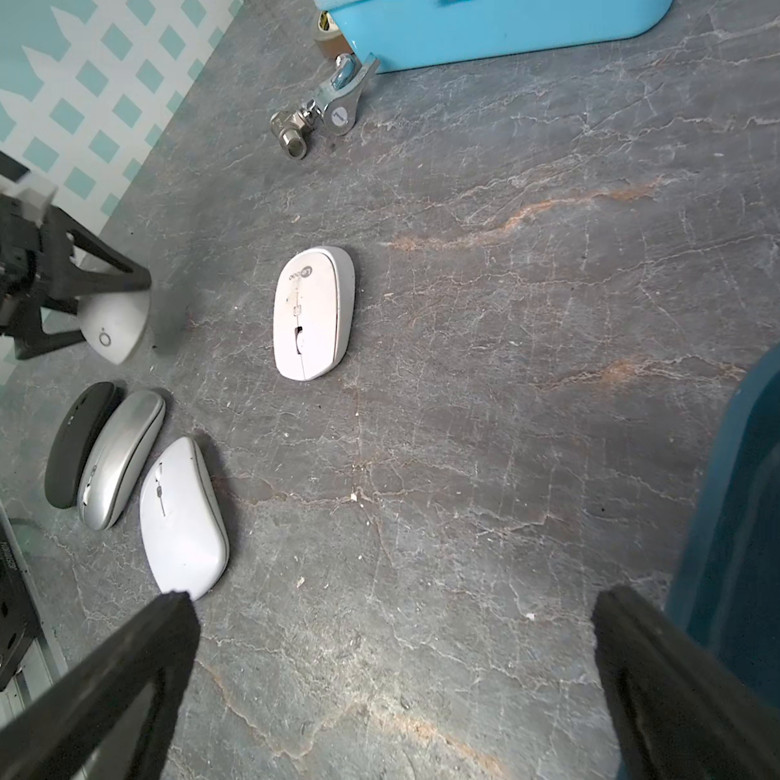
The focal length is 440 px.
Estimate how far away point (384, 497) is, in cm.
24.7
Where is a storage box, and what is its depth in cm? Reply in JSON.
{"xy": [414, 34], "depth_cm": 34.0}
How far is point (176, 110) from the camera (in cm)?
68.0
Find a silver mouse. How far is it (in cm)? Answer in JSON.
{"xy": [128, 434], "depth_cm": 35.7}
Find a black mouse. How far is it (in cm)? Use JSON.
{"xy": [97, 399], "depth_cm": 40.2}
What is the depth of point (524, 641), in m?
0.190
